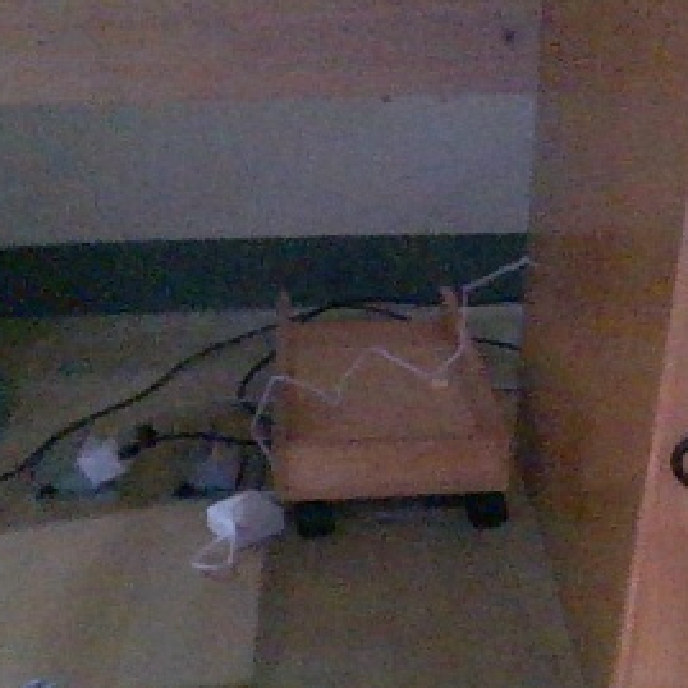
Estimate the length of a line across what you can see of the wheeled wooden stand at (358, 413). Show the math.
Real span ≈ 25.6 cm
Opposite edges: (278, 418), (497, 406)
Apparent span = √((497 - 278)² + (418 - 406)²) = 219 px
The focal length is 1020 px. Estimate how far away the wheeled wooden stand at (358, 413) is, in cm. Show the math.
Depth = focal length · real span / apparent span = 1020 · 25.6 / 219 = 119.2 cm
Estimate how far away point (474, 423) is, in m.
1.18
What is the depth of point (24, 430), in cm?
135.0
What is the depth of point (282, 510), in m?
1.13
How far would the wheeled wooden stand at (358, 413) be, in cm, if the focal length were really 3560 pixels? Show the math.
Depth = focal length · real span / apparent span = 3560 · 25.6 / 219 = 416.1 cm
